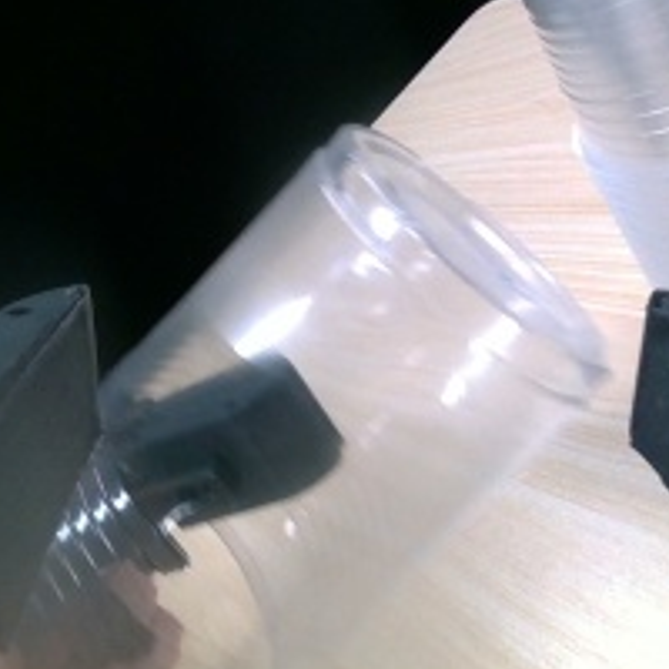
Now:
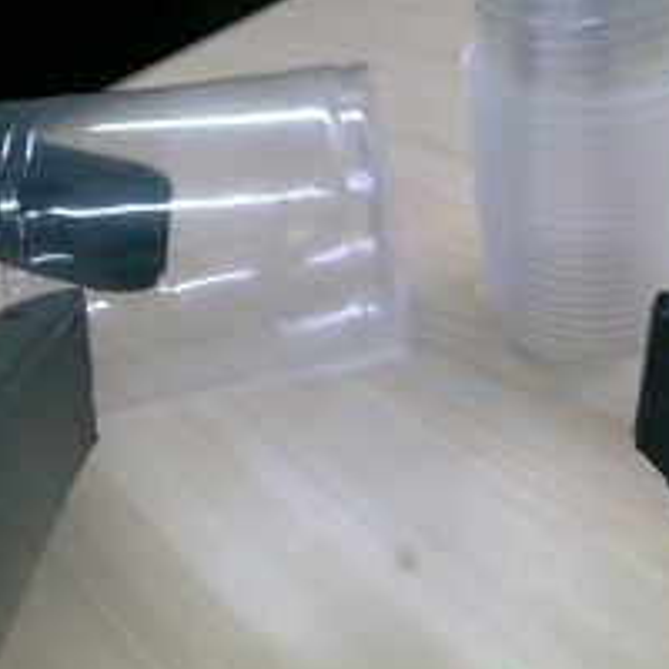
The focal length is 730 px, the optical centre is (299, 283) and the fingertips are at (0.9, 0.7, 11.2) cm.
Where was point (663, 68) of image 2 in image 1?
out of view
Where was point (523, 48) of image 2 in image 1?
[636, 120]
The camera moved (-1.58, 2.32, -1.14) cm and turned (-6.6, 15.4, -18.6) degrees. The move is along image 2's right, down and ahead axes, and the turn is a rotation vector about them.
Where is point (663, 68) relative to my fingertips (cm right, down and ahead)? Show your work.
Match in image 1: out of view, so can't triangulate
Estimated depth ~ 17.7 cm
Right of the camera = (x - centre x) * depth / focal length = (663 - 299) * 17.7 / 730 = 8.8 cm
Down from the camera = (y - centre y) * depth / focal length = (68 - 283) * 17.7 / 730 = -5.2 cm
Offset = (right, down, depth) - fingertips = (8.8, -5.2, 17.7) - (0.9, 0.7, 11.2) = (7.9, -5.9, 6.5) cm
If I closed now, would that point be between the fingertips? no
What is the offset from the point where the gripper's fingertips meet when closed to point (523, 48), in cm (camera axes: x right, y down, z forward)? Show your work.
Match in image 1: (636, 120)
Lens distortion: small
Without the rotation = (636, 120) rotated by (6.6, -15.4, 18.6) degrees = (471, 129)
Shift in y = 129 - 48 = 81 px
Pixels from centre = 129 - 283 = -154 px
Depth = (focal length * move down - pixels from centre * move ahead) / shift = (730 * 2.32 - (-154) * (-1.14)) / 81 = (1693.6 - 175.56) / 81 = 1518.04 / 81 = 18.7 cm
Right of the camera = (x - centre x) * depth / focal length = (523 - 299) * 18.7 / 730 = 5.7 cm
Down from the camera = (y - centre y) * depth / focal length = (48 - 283) * 18.7 / 730 = -6.0 cm
Offset = (right, down, depth) - fingertips = (5.7, -6.0, 18.7) - (0.9, 0.7, 11.2) = (4.8, -6.7, 7.5) cm
If I closed now, would that point be between the fingertips? no
